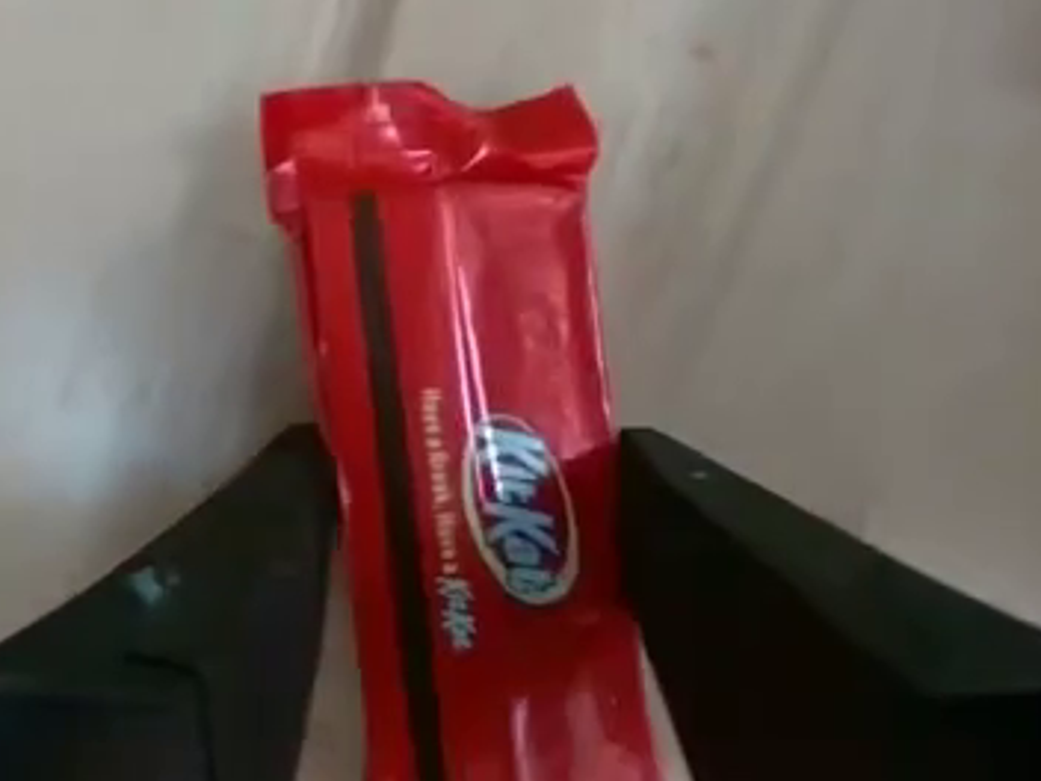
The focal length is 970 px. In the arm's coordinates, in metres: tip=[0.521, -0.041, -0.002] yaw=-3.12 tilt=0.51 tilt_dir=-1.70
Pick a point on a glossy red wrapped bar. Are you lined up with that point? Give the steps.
Glossy red wrapped bar: at (459, 593)
Spot straight below the gripper: (494, 480)
Error right in the picture: about -0.007 m
Error up in the picture: about -0.010 m
Picture right, in the arm's axes = (cos(yaw), sin(yaw)) = (cos(-3.12), sin(-3.12)) = (-1.000, -0.022)
Picture up, in the arm's axes = (-sin(yaw), cos(yaw)) = (0.022, -1.000)
Move = error right * picture right + error up * picture up = -0.007 * (-1.000, -0.022) + (-0.010) * (0.022, -1.000) = (0.007, 0.010) m
Goal = tip + move = (0.521, -0.041) + (0.007, 0.010) = (0.528, -0.031) m
Length of the move = sqrt(0.007^2 + 0.010^2) = 0.012 m
Lined up (within 0.02 m)? 0.012 < 0.02, so yes
